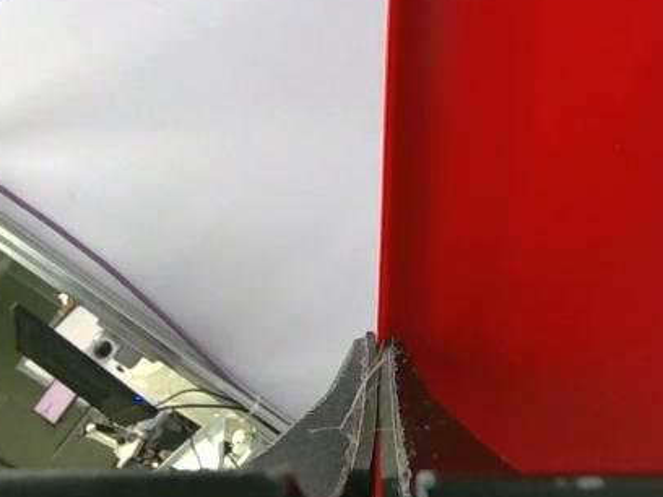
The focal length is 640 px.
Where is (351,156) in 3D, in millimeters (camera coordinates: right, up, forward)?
(28, 118, 825)

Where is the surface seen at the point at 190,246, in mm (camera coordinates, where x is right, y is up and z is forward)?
(-189, 3, 886)

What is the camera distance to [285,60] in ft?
2.590

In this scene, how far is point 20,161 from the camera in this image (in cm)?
86.1

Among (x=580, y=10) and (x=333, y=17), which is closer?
(x=580, y=10)

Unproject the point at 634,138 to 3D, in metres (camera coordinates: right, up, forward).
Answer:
(0.084, 0.031, 0.170)

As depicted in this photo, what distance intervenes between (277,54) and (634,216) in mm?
672

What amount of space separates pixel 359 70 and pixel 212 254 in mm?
318

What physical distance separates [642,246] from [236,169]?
70.7 cm

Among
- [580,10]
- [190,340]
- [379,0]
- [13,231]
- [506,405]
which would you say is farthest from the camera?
[190,340]

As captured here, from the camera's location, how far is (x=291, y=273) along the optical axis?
892 mm

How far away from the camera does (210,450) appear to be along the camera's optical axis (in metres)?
0.983

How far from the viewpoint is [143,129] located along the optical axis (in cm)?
83.3

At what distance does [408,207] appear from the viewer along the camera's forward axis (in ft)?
0.574

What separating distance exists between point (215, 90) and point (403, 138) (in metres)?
0.676

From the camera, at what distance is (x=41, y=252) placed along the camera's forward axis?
872mm

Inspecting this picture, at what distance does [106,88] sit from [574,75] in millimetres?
751

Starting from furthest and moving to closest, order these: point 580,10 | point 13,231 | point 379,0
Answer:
point 13,231
point 379,0
point 580,10

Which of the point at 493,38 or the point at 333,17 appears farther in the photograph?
the point at 333,17

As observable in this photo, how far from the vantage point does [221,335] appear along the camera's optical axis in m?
0.936

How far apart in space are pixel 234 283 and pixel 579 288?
754 mm

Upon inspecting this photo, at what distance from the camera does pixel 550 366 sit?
18.3 centimetres
